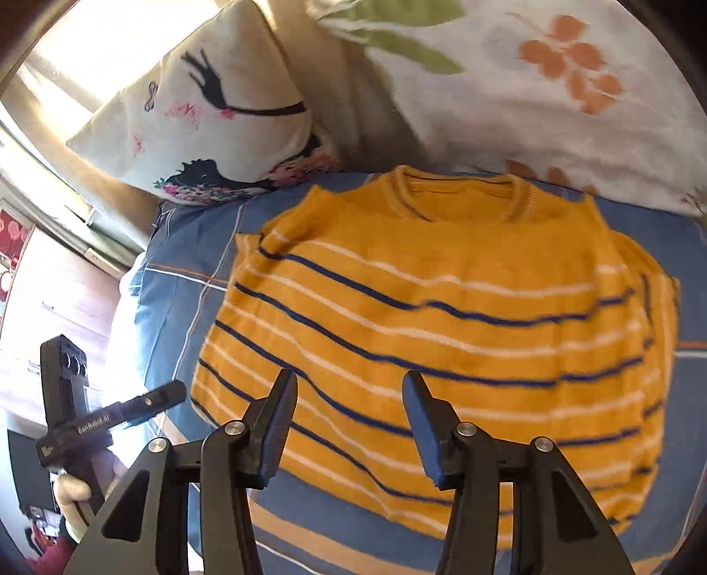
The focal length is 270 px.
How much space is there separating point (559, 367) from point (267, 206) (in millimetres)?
371

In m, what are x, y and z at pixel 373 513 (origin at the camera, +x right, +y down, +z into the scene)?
(0.019, 0.165, 0.167)

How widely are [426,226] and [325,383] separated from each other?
16.0 cm

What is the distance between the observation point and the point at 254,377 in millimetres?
229

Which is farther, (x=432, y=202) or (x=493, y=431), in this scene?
(x=432, y=202)

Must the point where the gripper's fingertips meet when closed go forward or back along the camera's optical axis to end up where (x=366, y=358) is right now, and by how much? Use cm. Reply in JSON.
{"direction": "forward", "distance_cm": 7.5}

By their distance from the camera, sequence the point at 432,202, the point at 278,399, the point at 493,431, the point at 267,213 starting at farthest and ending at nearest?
the point at 267,213
the point at 432,202
the point at 493,431
the point at 278,399

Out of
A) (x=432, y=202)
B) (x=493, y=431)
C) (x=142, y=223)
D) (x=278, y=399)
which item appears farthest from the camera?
(x=142, y=223)

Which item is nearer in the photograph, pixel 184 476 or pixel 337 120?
pixel 184 476

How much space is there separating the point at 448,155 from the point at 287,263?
0.661 ft

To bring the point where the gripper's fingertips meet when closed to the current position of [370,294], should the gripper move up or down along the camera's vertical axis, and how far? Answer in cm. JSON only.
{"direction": "up", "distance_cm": 4.5}

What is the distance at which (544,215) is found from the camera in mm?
187

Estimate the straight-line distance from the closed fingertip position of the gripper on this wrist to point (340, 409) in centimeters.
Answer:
8.1

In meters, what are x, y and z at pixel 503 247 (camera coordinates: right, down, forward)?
(0.127, -0.047, 0.195)

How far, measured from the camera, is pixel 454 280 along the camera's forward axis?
200 millimetres

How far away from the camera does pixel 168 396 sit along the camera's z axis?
20.1 cm

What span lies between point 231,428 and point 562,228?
26.3cm

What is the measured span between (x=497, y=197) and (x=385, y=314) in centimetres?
15.5

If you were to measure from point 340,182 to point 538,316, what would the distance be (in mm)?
271

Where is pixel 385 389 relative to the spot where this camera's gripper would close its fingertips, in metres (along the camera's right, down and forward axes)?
(0.025, 0.025, 0.057)

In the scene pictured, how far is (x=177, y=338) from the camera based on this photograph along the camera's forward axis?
1.119 feet

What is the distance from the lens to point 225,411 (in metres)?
0.232

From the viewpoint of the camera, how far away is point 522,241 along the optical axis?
19.0 cm

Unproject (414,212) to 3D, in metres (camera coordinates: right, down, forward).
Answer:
(0.063, -0.088, 0.245)

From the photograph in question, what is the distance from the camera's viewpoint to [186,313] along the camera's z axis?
349 millimetres

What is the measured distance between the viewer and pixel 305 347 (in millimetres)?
226

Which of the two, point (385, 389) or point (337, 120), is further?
point (337, 120)
